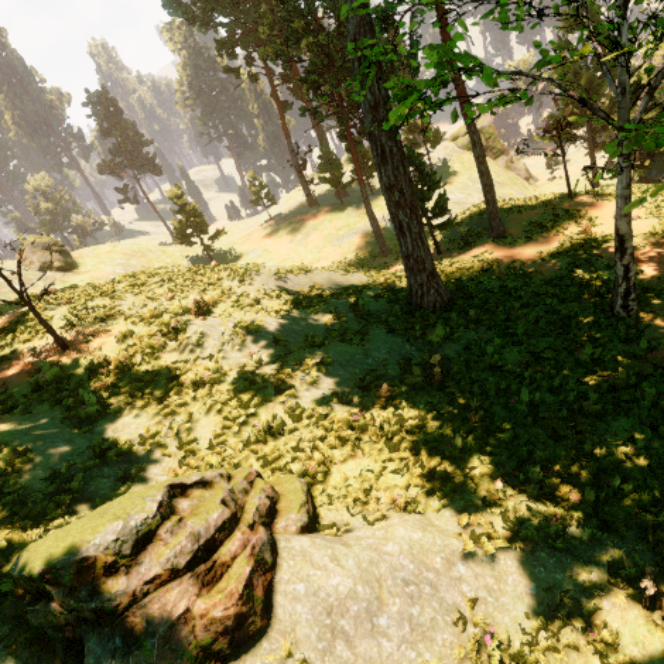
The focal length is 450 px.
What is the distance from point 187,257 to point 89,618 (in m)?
49.4

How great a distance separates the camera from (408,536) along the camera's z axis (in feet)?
21.6

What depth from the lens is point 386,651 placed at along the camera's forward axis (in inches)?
227

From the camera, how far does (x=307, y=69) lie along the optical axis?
1197 inches

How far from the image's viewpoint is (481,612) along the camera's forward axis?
6.09m

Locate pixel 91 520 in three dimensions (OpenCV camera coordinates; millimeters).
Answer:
(-2854, 2269, 5661)

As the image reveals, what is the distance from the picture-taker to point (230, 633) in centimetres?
538

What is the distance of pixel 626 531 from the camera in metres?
6.49

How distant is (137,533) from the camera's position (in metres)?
5.33

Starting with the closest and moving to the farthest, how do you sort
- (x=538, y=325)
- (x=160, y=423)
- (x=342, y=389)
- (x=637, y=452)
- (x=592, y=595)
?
(x=592, y=595), (x=637, y=452), (x=160, y=423), (x=342, y=389), (x=538, y=325)

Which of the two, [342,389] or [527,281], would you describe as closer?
[342,389]

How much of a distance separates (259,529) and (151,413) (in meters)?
4.89

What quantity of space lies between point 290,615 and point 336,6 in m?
32.4

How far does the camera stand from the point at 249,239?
52439mm

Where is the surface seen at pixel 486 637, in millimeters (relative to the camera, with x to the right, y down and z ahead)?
(2068, 4066, 5785)

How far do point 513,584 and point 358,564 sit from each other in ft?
7.45

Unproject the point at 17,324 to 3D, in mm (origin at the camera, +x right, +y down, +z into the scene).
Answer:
(-9616, -215, 14880)

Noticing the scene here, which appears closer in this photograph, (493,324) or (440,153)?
(493,324)

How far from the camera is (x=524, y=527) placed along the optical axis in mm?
6739

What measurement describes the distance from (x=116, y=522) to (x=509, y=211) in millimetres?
24436

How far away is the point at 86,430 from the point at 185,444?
2.08m

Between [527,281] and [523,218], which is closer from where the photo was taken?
[527,281]

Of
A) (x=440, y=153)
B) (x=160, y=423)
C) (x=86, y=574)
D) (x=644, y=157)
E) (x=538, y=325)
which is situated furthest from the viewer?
(x=440, y=153)
